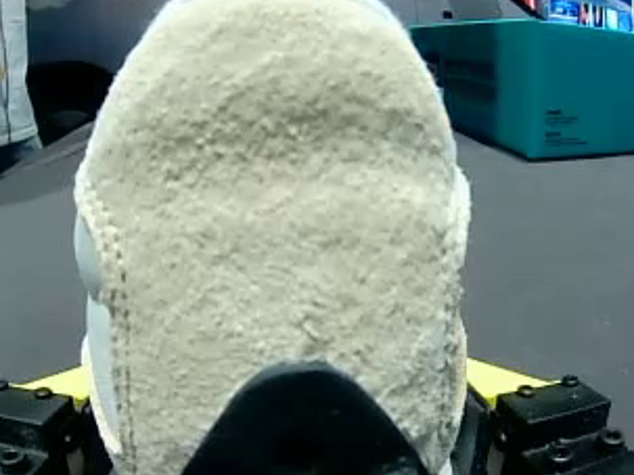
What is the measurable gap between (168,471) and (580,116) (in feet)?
1.540

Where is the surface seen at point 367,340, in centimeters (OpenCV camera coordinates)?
(0.7, 1.5, 6.3)

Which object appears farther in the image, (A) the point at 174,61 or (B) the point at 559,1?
(B) the point at 559,1

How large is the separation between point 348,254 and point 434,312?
0.017m

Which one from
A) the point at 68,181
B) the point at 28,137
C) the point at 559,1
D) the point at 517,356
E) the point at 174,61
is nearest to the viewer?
the point at 174,61

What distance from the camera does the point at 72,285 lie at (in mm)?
222

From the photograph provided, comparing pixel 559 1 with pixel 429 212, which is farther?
pixel 559 1

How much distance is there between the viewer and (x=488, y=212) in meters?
0.293

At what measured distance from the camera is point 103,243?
2.33 inches

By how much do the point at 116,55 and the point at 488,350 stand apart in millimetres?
2636

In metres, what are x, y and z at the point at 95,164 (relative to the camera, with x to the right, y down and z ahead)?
(-0.033, -0.011, 0.060)

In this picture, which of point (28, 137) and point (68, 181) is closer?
point (68, 181)

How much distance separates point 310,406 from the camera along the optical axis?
2.27 inches

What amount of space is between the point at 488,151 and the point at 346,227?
430 mm

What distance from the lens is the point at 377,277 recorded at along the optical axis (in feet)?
0.207

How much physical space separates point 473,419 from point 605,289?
6.12 inches

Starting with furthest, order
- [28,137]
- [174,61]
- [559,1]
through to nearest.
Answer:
[559,1]
[28,137]
[174,61]

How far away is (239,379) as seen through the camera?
6.0 centimetres

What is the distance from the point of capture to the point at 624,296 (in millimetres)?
184

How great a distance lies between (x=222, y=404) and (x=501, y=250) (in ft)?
0.713

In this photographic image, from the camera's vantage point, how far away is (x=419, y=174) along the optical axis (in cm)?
6.5

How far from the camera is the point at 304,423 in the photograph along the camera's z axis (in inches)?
2.26

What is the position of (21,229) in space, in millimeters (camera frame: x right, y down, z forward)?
(-236, -3, 300)
